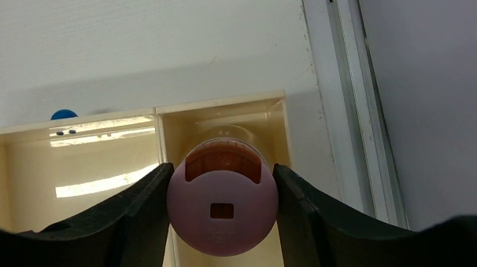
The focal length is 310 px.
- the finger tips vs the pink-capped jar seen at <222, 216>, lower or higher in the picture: Higher.
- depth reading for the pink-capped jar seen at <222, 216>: 5 inches.
